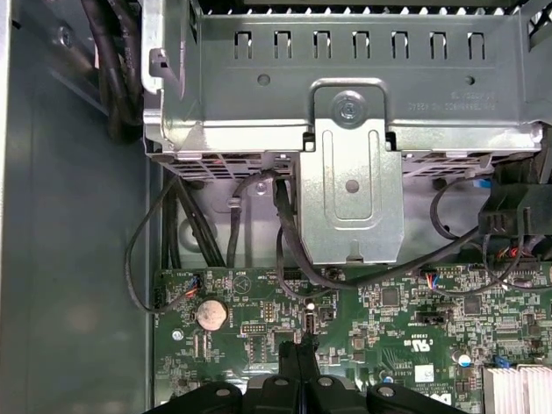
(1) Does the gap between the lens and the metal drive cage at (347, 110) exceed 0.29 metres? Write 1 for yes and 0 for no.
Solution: 0
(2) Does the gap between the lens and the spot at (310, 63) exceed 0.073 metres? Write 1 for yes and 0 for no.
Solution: 1
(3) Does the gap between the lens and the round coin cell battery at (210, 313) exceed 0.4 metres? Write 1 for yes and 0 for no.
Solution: 0
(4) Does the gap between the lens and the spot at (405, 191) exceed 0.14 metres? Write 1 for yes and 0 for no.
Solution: 1
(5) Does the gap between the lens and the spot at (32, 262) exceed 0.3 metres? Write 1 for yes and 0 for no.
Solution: 0
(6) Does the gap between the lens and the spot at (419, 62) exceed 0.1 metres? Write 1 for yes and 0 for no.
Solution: 1
